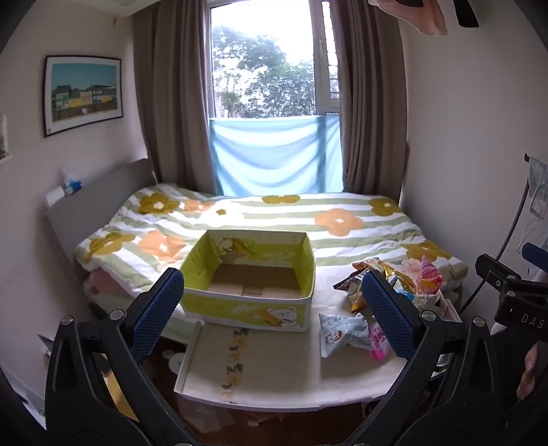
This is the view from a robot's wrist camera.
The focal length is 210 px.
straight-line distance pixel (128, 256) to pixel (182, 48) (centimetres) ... 152
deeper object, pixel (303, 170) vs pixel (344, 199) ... pixel (303, 170)
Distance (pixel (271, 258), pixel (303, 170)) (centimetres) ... 126
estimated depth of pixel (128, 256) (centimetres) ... 78
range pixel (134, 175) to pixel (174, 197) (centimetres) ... 39
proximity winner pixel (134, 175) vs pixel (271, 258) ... pixel (271, 258)
